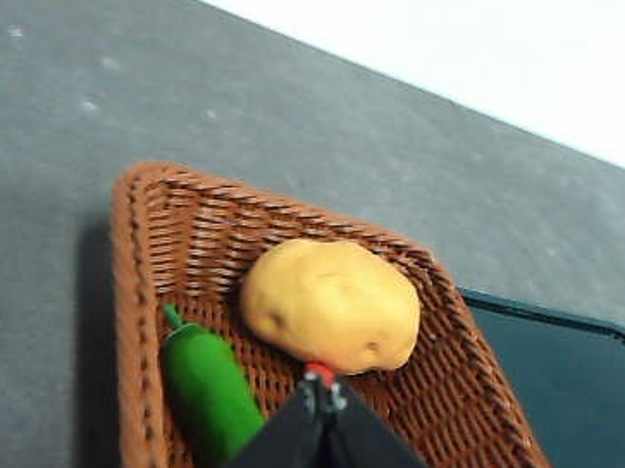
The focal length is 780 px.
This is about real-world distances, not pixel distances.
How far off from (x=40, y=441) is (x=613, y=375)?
0.42 m

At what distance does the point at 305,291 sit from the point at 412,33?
0.54 meters

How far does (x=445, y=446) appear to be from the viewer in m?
0.38

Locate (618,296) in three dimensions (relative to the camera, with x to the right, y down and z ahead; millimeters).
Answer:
(276, 57, 701)

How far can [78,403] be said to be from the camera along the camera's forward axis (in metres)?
0.33

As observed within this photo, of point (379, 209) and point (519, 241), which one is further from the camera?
point (519, 241)

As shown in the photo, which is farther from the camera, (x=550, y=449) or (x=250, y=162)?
(x=250, y=162)

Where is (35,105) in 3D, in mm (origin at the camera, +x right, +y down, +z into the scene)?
(-169, -78, 483)

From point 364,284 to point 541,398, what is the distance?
201 mm

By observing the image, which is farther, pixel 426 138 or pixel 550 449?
pixel 426 138

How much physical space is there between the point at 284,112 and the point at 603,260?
13.45 inches

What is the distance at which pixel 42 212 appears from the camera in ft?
1.35

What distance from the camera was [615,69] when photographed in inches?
36.45

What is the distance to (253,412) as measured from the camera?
30.9cm

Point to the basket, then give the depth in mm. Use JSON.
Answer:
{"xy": [142, 348], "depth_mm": 281}

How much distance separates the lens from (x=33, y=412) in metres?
0.31

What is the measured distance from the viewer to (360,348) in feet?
1.21

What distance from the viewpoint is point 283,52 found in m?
0.76
